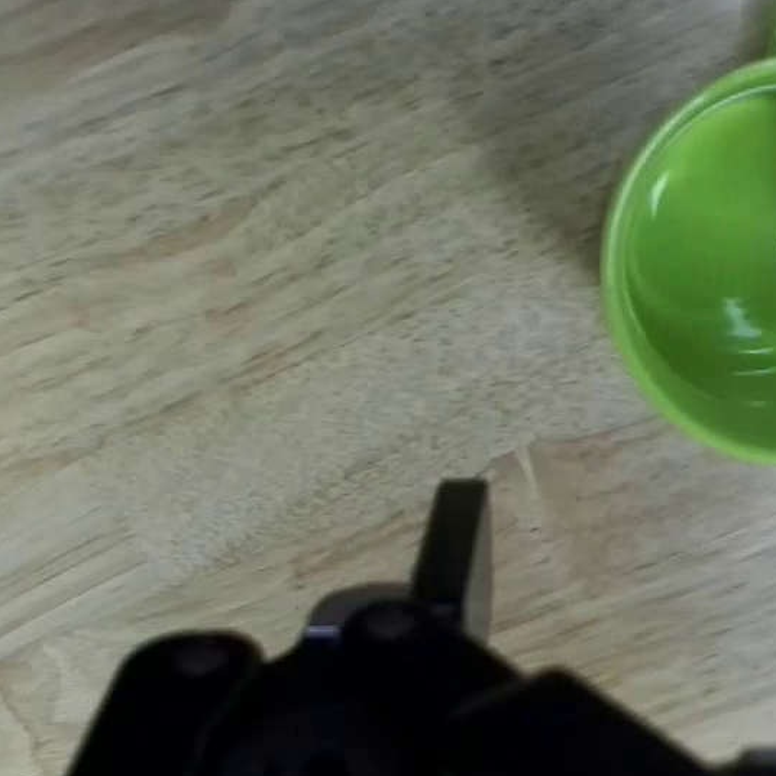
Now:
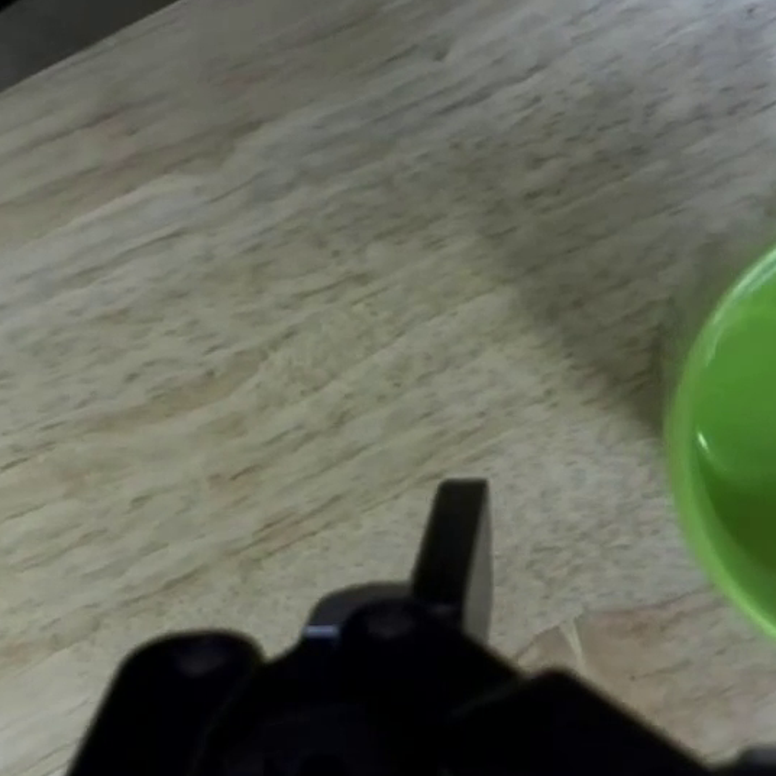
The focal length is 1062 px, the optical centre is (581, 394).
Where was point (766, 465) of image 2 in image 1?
[700, 311]
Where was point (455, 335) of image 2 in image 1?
[426, 188]
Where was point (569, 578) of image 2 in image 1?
[523, 409]
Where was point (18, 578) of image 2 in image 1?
[31, 399]
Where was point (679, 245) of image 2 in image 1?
[629, 111]
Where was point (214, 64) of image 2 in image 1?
out of view
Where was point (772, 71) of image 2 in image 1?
out of view
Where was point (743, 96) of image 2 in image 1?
out of view
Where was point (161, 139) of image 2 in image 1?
out of view
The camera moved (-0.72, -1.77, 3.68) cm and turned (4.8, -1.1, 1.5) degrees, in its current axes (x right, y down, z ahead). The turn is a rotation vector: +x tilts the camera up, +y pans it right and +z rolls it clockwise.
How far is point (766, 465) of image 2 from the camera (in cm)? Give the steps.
Match in image 1: (700, 311)
Lens distortion: small
Corrected for the turn = (700, 311) rotated by (-4.8, 1.1, -1.5) degrees = (719, 397)
Shift in y = 397 − 465 = -68 px
Pixels from centre = 397 − 394 = 3 px
Depth = (focal length × move down − pixels from centre × move ahead) ÷ shift = (1062 × (-1.77) − 3 × 3.68) ÷ (-68) = (-1879.74 − 11.04) ÷ (-68) = -1890.78 ÷ (-68) = 27.8 cm
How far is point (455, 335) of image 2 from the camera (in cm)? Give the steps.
Match in image 1: (426, 188)
Lens distortion: small
Corrected for the turn = (426, 188) rotated by (-4.8, 1.1, -1.5) degrees = (444, 283)
Shift in y = 283 − 335 = -52 px
Pixels from centre = 283 − 394 = -111 px
Depth = (focal length × move down − pixels from centre × move ahead) ÷ shift = (1062 × (-1.77) − (-111) × 3.68) ÷ (-52) = (-1879.74 − (-408.48)) ÷ (-52) = -1471.26 ÷ (-52) = 28.3 cm
